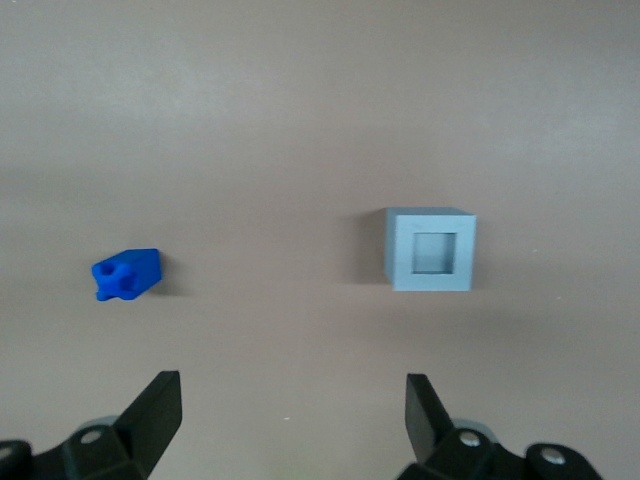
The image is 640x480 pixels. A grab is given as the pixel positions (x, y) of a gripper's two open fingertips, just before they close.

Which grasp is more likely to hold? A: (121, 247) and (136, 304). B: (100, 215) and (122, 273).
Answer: A

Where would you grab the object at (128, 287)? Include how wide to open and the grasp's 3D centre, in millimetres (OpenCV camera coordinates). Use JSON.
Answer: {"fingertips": [[117, 241], [125, 309]], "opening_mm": 87, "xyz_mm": [-249, 44, 470]}

